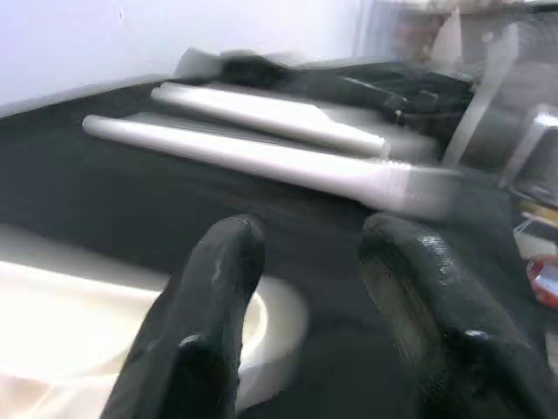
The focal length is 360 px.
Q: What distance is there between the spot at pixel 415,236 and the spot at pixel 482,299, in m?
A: 0.019 m.
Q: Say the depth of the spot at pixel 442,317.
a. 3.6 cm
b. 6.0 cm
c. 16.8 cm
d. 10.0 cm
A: b
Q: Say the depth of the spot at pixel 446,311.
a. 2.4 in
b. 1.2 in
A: a
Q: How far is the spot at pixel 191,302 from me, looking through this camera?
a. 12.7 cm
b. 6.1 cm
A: b
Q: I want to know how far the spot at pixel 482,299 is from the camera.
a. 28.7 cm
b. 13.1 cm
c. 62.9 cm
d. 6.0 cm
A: d
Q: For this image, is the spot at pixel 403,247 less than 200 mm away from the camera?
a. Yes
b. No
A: a
